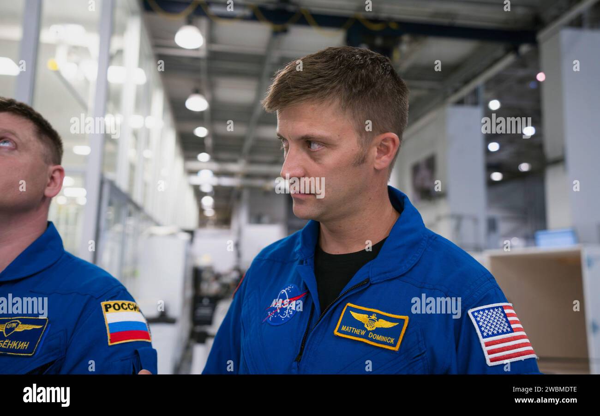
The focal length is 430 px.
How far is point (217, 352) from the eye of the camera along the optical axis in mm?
1251

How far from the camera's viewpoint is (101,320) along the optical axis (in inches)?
48.4

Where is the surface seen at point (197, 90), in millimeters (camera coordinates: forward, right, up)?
(6617, -1579, 1803)

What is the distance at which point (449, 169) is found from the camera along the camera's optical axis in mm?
7453

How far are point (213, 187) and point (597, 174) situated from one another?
44.0 feet

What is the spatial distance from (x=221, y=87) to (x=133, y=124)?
3.51 m

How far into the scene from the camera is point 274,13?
17.8ft

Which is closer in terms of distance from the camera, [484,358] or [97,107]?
[484,358]

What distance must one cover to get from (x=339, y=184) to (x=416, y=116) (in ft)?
26.3

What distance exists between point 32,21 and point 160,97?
478 centimetres

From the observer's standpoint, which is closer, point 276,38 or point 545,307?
point 545,307

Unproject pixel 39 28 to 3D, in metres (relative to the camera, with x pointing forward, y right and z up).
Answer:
(3.06, -1.86, 1.28)

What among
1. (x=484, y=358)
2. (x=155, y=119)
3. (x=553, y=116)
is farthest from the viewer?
(x=155, y=119)

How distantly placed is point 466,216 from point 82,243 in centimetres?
607

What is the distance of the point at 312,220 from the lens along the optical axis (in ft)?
4.18

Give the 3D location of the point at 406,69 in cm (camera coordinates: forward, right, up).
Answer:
(711, 177, 229)

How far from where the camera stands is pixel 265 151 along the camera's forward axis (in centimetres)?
1323

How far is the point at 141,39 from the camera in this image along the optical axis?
562 cm

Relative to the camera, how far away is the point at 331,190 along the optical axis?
3.51 feet

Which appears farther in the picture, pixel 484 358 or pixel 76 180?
pixel 76 180

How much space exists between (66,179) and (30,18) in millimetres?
1290

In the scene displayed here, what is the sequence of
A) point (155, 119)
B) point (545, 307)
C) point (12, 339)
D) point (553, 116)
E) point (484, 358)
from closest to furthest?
point (484, 358) → point (12, 339) → point (545, 307) → point (553, 116) → point (155, 119)

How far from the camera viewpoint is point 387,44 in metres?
5.61
